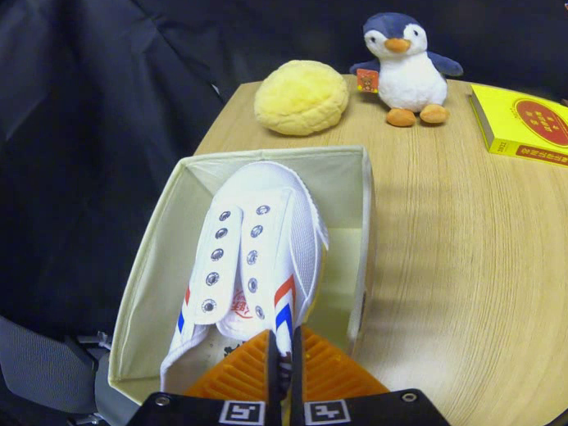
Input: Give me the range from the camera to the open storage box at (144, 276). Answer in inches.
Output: Looks like 8.4in.
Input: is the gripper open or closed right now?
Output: closed on something
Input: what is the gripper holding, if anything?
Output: a white shoe
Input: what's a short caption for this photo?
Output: robot gripper with a sneaker over a fabric bin
